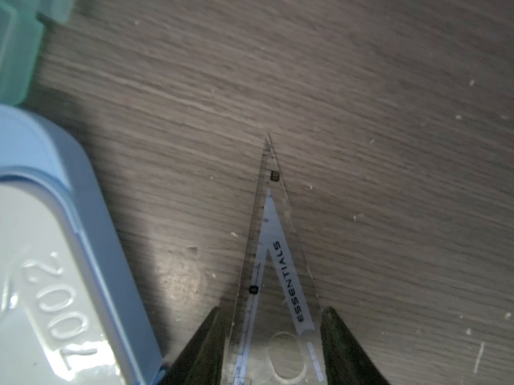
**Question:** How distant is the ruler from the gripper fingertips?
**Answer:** 0.8 in

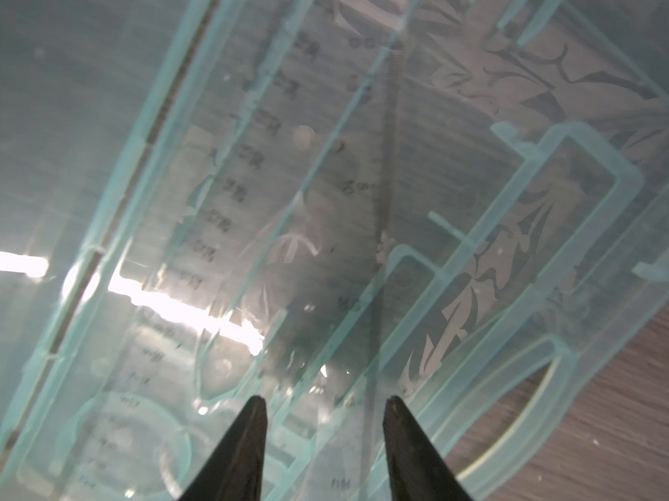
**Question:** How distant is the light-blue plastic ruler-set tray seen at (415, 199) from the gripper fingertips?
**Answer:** 2.7 in

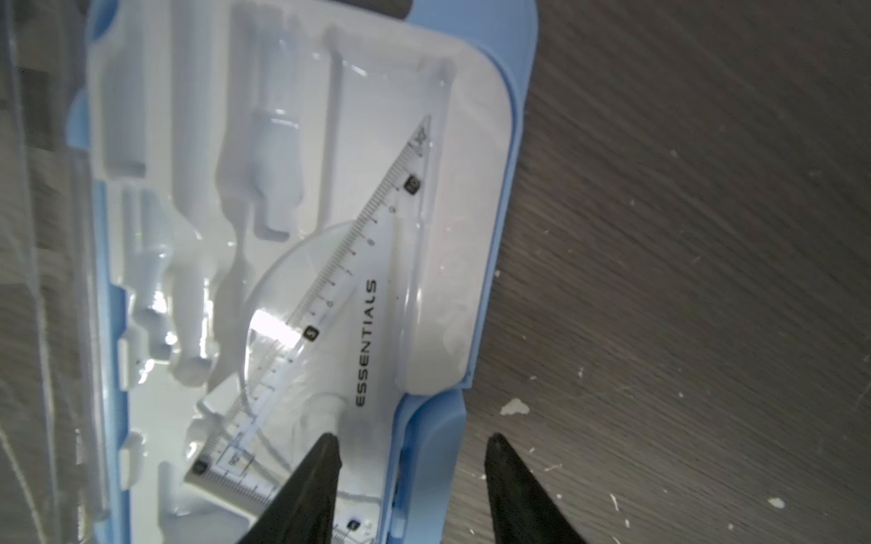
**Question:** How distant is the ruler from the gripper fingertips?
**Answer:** 2.2 in

